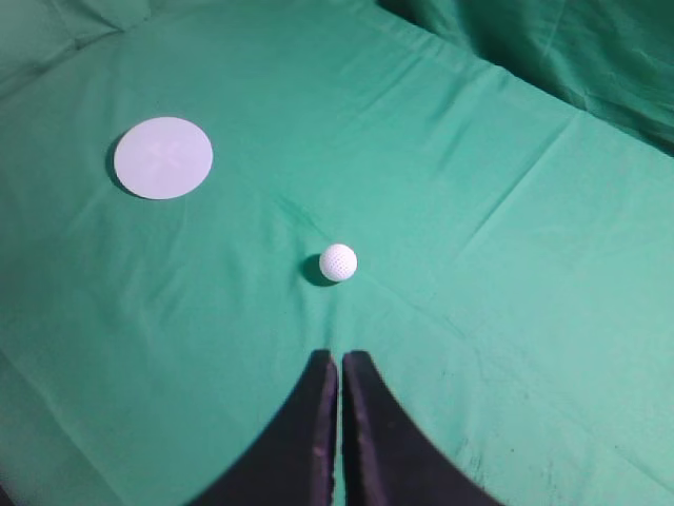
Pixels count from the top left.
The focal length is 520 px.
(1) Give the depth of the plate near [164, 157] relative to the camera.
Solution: It's 66.1 cm away.
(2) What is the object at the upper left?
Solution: A flat, pale pink oval disc
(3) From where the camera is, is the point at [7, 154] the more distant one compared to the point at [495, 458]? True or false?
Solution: True
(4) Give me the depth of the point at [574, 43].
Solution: That's 66.6 cm.
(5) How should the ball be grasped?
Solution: Close both fingers around its sides
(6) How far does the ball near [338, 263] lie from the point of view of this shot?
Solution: Its depth is about 54.3 cm.
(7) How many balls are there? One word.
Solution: One
